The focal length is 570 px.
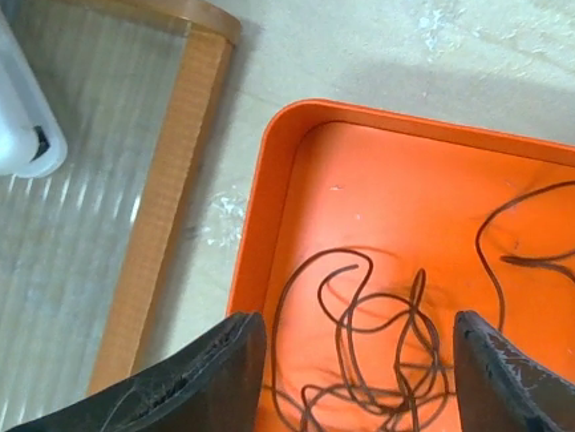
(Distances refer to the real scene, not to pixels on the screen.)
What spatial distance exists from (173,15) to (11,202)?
0.463 feet

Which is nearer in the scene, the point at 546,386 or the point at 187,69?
the point at 546,386

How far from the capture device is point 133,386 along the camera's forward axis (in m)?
0.096

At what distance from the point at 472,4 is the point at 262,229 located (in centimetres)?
15.0

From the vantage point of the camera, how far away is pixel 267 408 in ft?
0.962

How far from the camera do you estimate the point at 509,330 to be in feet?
0.858

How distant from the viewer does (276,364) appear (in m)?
0.293

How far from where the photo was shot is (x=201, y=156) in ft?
0.973

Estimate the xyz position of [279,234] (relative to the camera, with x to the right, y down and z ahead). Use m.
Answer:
(-0.003, 0.009, 0.293)

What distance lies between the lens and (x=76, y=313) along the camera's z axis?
324 mm

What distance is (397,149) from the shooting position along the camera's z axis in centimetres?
27.8

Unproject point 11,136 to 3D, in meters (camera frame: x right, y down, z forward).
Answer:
(-0.119, -0.035, 0.274)

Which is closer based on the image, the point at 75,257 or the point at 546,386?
the point at 546,386

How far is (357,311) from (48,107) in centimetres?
18.4

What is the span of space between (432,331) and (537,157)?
0.098 m

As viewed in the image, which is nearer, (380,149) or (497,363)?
(497,363)

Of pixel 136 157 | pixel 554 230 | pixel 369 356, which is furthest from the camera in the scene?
pixel 136 157

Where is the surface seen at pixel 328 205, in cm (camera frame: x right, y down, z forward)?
(2.2, -0.5, 28.7)

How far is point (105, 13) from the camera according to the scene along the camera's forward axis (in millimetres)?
318

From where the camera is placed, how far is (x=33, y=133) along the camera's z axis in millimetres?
287

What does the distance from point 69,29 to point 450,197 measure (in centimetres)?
21.9

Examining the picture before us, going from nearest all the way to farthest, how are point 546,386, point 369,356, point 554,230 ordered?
point 546,386, point 554,230, point 369,356

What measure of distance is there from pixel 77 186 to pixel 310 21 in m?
0.149
